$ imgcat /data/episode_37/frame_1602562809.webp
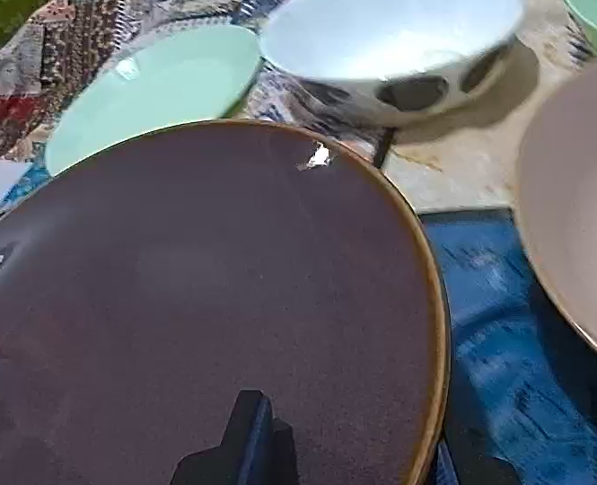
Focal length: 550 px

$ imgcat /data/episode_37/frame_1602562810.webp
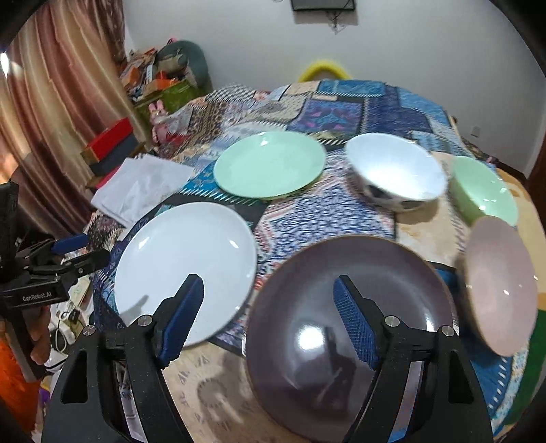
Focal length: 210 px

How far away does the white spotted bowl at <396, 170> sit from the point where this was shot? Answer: approx. 26.7 cm
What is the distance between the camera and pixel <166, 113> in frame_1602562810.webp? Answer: approx. 84.2 cm
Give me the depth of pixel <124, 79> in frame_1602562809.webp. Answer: approx. 45.6 cm
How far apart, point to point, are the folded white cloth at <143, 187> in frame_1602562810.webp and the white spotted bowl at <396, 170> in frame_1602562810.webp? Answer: approx. 72.0 cm
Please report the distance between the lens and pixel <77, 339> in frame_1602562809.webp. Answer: approx. 16.8 cm
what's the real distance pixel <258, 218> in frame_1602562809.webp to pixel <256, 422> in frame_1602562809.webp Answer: approx. 7.1 cm
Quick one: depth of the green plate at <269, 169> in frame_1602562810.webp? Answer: approx. 33.6 cm
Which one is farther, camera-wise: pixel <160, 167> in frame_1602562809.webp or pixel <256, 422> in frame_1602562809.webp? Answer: pixel <160, 167> in frame_1602562809.webp
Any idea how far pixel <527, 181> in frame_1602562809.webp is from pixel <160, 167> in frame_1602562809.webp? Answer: approx. 12.3 cm
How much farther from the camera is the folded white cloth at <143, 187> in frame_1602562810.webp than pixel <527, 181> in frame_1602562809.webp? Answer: 46.5 cm
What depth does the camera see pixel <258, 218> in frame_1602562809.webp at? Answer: approx. 16.2 cm
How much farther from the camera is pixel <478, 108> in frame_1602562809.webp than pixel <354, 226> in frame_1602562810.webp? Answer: 4.7 cm
